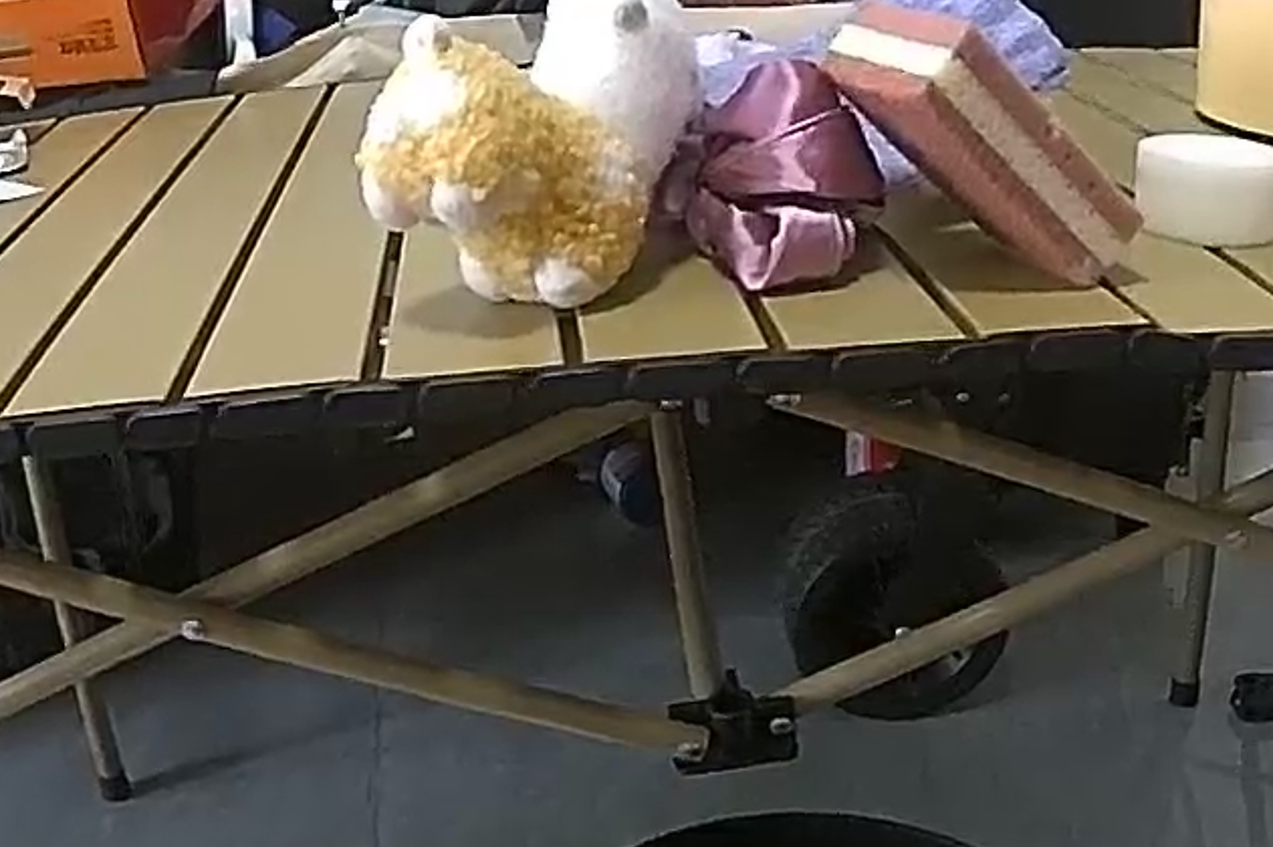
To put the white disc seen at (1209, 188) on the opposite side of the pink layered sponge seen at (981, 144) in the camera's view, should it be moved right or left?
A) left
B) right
A
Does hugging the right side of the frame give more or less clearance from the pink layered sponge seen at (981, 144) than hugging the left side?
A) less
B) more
A
